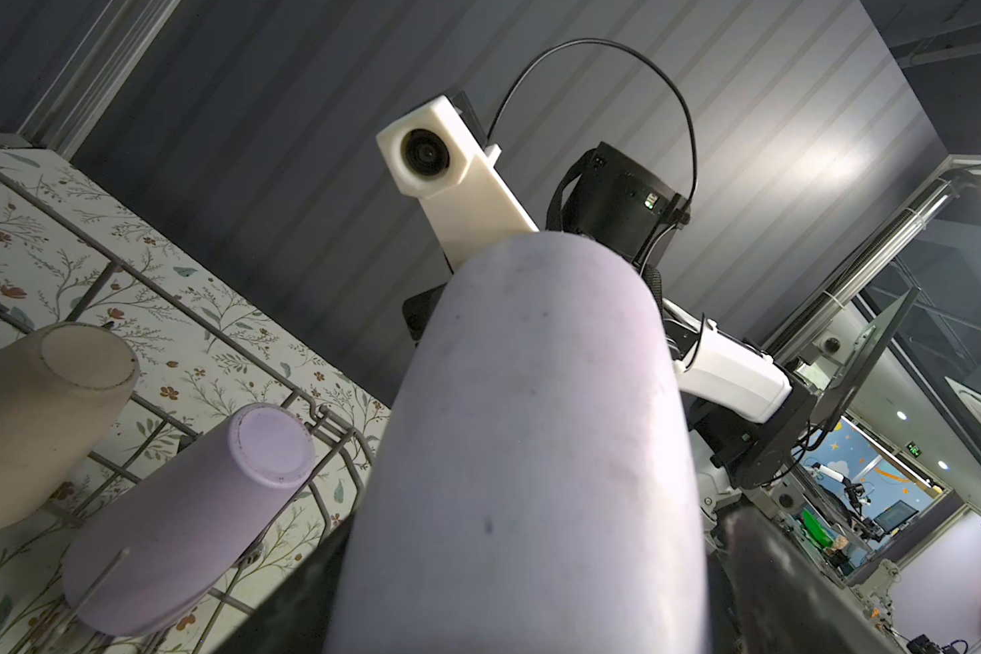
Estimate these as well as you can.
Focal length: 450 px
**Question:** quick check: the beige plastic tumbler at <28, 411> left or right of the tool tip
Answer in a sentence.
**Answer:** The lateral correction needed for the beige plastic tumbler at <28, 411> is to the left.

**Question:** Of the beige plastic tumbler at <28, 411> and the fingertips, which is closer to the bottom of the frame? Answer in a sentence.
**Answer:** The fingertips are closer to the bottom edge than the beige plastic tumbler at <28, 411>.

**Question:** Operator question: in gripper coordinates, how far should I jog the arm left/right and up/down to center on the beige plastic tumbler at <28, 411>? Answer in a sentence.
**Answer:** Aligning the claw with the beige plastic tumbler at <28, 411> in the end effector's frame takes 279 mm to the left and 79 mm down.

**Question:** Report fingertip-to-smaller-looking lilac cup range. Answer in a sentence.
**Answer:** The smaller-looking lilac cup is located 280 mm from the end effector's fingertips.

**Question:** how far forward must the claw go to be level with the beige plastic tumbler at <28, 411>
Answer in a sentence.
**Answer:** The beige plastic tumbler at <28, 411> lies ahead of the gripper tips, along the gripper axis, by 128 mm.

